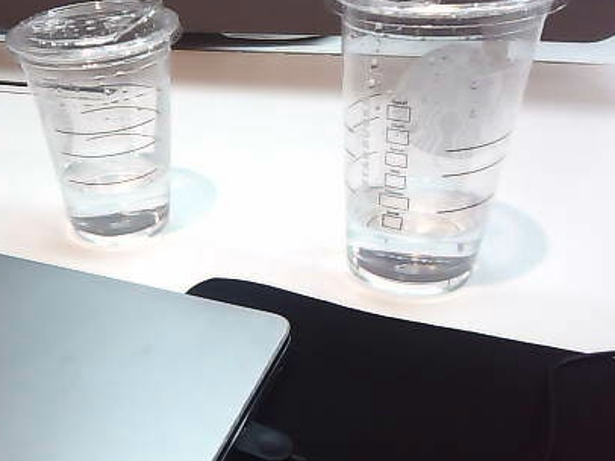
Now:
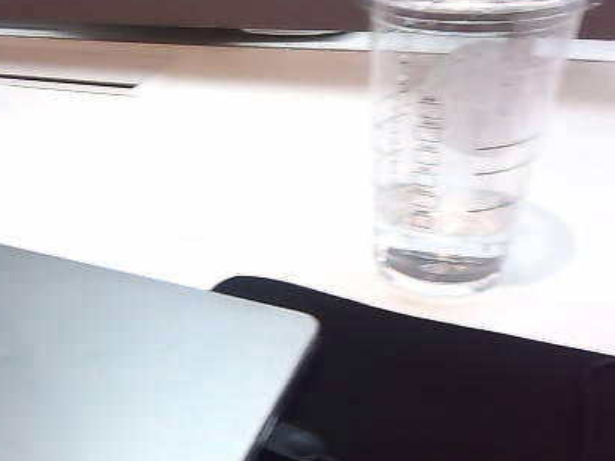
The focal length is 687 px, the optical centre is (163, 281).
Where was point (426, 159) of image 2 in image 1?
[397, 162]
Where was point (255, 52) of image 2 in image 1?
[235, 56]
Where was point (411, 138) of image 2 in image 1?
[382, 141]
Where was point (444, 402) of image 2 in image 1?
[415, 401]
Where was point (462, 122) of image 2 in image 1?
[430, 124]
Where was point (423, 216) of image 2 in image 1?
[395, 217]
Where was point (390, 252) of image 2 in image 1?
[361, 253]
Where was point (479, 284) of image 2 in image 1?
[451, 283]
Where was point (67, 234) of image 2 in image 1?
[44, 239]
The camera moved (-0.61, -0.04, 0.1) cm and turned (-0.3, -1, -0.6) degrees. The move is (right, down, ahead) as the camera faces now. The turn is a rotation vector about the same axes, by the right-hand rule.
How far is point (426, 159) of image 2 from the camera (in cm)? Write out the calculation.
In image 1: (397, 162)
Lens distortion: small
Corrected for the turn = (397, 162) rotated by (0.3, 1, 0.6) degrees = (412, 160)
Disparity in x = 412 − 426 = -14 px
Pixels from centre = 412 − 163 = 249 px
Depth = (focal length × move right − pixels from centre × move ahead) ÷ disparity = (687 × (-0.61) − 249 × 0.1) ÷ (-14) = (-419.07 − 24.9) ÷ (-14) = -443.97 ÷ (-14) = 31.7 cm
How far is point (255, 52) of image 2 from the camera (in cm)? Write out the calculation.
In image 1: (235, 56)
Lens distortion: small
Corrected for the turn = (235, 56) rotated by (0.3, 1, 0.6) degrees = (250, 52)
Disparity in x = 250 − 255 = -5 px, too small to triangulate
Depth ≈ 71.6 cm
